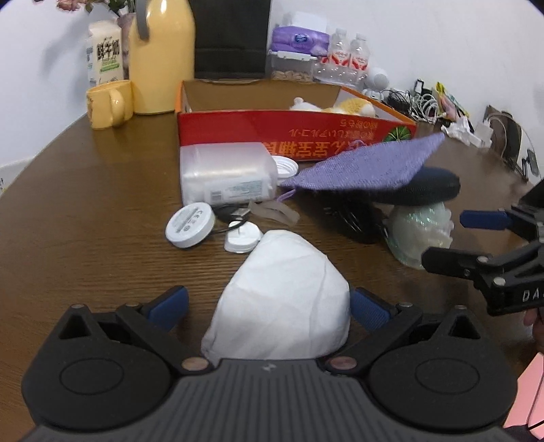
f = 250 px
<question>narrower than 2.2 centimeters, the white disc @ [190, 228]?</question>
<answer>No</answer>
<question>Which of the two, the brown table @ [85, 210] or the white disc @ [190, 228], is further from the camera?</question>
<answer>The brown table</answer>
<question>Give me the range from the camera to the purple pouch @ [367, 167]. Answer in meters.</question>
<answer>0.183 meters</answer>
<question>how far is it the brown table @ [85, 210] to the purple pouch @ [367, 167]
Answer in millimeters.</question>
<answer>265 millimeters</answer>
